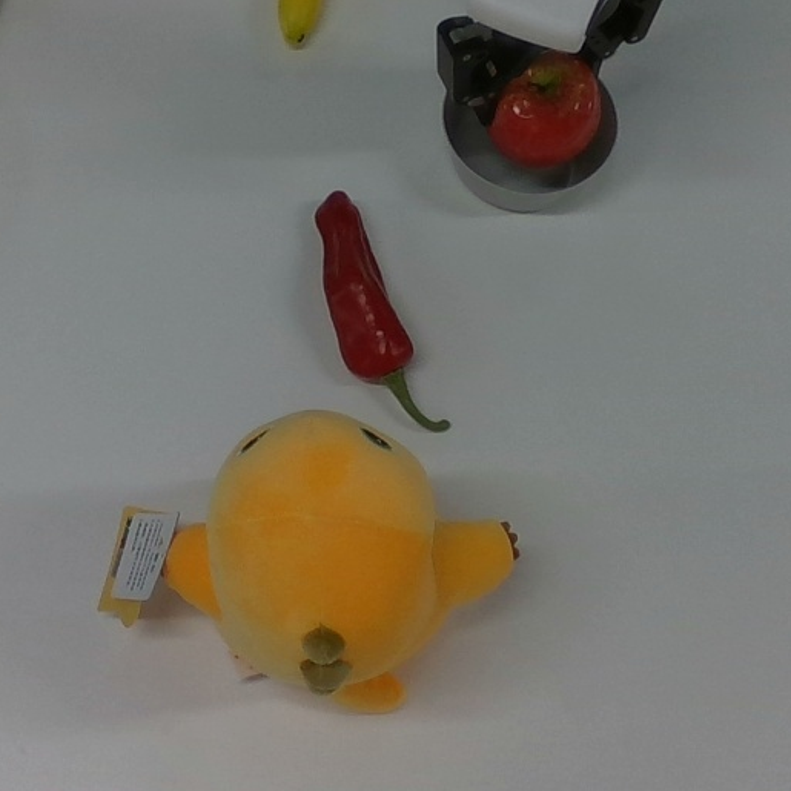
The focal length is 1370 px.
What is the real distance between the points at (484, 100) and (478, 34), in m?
0.077
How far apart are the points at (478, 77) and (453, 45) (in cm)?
5.2
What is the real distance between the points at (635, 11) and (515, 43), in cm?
8.5
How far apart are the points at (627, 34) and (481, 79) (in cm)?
9.9
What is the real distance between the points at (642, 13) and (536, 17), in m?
0.176
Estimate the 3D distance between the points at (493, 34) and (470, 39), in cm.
1.6
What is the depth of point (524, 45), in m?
0.821
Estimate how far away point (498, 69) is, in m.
0.843
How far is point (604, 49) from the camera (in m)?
0.866
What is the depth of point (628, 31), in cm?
86.1
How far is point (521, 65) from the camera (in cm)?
83.0
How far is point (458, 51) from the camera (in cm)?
80.5
